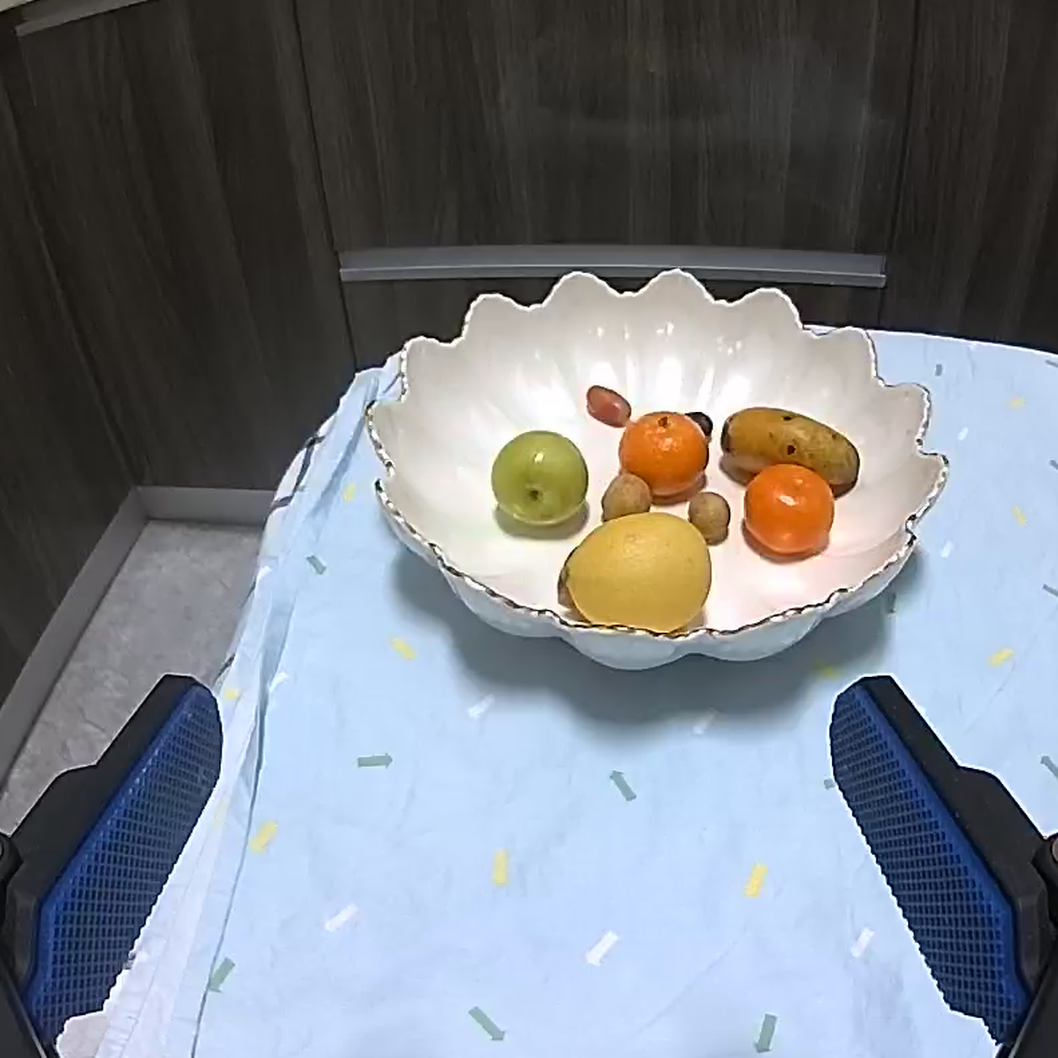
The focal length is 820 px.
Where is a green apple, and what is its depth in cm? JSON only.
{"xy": [539, 483], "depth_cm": 39.5}
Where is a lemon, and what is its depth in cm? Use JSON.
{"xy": [640, 574], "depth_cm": 33.2}
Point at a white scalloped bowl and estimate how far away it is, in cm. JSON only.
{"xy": [884, 407], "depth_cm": 41.3}
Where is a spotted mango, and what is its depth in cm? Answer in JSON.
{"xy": [791, 443], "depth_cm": 40.2}
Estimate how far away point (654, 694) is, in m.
0.344
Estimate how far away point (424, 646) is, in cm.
36.8
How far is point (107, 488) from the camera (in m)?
1.038
